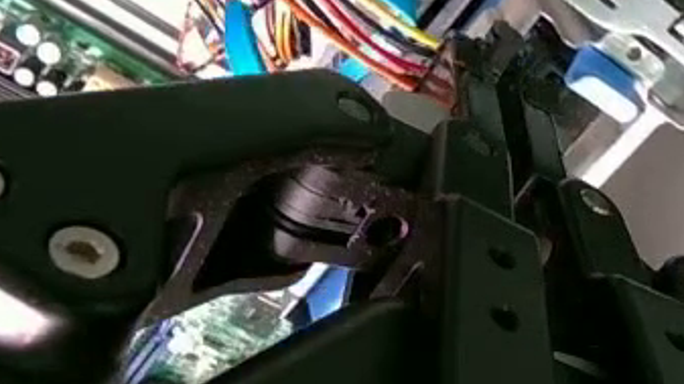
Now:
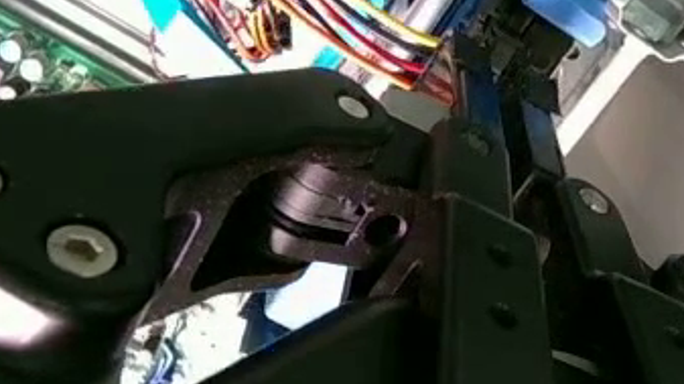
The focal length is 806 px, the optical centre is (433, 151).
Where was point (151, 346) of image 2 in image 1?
hidden
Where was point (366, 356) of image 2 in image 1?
on the gripper
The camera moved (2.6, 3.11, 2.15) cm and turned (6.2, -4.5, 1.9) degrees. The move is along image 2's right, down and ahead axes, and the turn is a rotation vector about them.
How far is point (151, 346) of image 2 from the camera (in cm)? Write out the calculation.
Match in image 1: hidden, so can't triangulate
Depth by eye ≈ 35.7 cm
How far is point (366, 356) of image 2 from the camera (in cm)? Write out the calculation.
Match in image 1: it moves with the camera, so can't triangulate
Depth by eye ≈ 8.2 cm
